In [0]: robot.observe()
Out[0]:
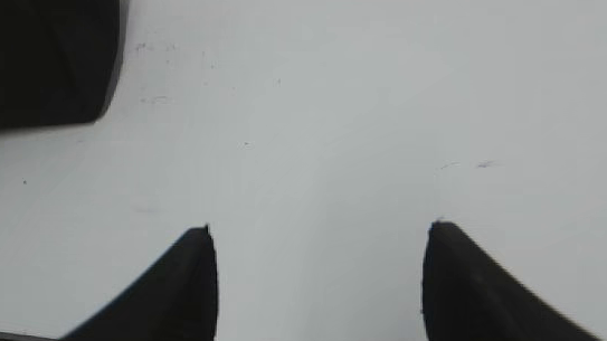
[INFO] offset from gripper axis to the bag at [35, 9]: 17.4 cm to the left, 1.4 cm up
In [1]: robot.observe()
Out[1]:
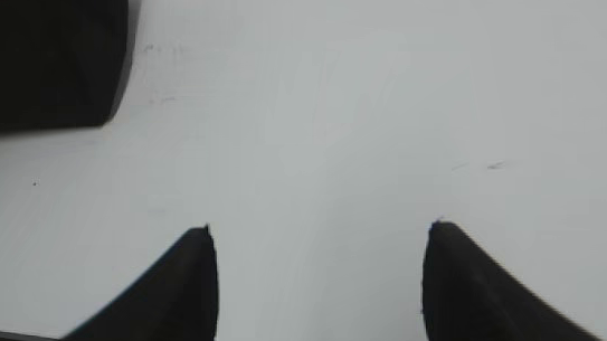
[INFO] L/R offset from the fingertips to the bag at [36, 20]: 17.8 cm to the left
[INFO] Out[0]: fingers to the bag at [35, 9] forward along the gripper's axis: 25.5 cm
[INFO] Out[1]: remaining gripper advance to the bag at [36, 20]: 26.1 cm
